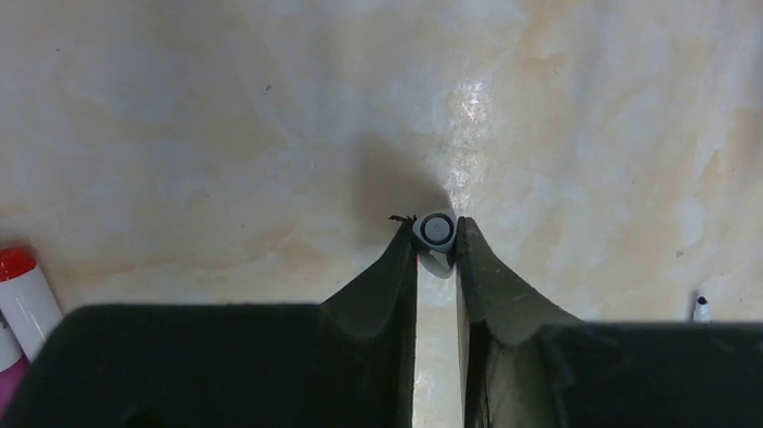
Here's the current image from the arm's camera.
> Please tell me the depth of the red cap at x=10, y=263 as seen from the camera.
4.5in.
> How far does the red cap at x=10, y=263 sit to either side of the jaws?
Left 4.2in.
